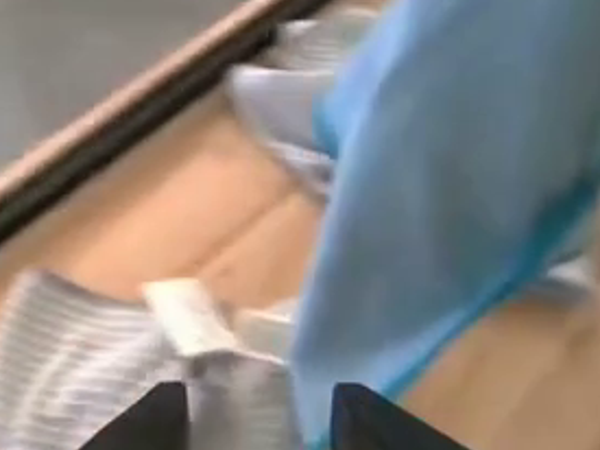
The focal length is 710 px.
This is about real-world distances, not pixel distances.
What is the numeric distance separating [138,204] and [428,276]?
0.819 feet

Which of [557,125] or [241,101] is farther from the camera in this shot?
[241,101]

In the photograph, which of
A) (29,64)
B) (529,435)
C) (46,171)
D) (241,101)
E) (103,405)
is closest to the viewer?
(103,405)

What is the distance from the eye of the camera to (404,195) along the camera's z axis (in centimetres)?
22.7

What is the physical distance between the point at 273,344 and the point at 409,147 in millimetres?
198

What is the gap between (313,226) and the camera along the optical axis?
44.8 centimetres

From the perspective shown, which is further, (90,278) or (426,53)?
(90,278)

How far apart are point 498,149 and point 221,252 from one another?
23.9 cm

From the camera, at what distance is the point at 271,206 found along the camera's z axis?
45.3 centimetres

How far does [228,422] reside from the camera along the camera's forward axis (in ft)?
1.088

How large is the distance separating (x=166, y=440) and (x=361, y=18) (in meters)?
0.443

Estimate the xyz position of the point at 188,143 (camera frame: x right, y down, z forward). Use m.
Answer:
(-0.075, -0.054, 0.474)

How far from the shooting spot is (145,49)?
172.4 cm

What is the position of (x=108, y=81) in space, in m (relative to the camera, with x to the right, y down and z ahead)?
(-0.454, -0.335, 1.655)

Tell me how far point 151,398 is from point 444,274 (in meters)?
0.165

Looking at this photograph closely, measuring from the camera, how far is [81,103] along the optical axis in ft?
5.293

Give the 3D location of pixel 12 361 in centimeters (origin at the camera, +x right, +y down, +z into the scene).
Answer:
(-16.0, 7.5, 37.0)

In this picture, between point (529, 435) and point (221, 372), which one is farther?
point (529, 435)

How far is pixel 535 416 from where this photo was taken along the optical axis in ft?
1.296

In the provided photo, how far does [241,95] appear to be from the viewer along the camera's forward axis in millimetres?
477

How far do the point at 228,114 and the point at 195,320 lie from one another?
172mm

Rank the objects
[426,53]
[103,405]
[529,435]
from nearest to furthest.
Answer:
1. [426,53]
2. [103,405]
3. [529,435]

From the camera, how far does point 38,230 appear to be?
0.425m
